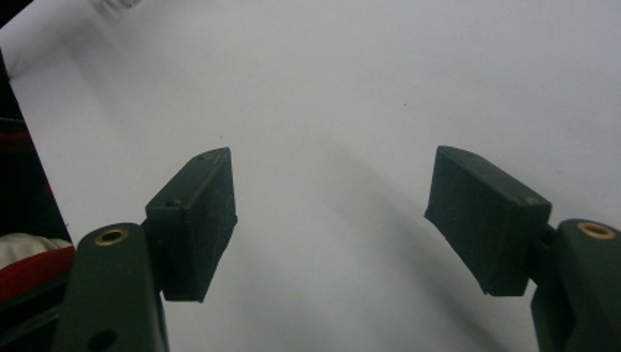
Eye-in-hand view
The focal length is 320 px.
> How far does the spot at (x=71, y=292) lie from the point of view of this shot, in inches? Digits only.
2.2
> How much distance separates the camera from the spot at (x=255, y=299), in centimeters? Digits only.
14.4
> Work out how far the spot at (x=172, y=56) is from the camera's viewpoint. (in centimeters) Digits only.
26.2
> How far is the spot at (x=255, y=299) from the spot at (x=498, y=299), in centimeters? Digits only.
9.8
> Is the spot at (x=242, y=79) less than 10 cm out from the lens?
no
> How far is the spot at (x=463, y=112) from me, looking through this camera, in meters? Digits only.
0.152
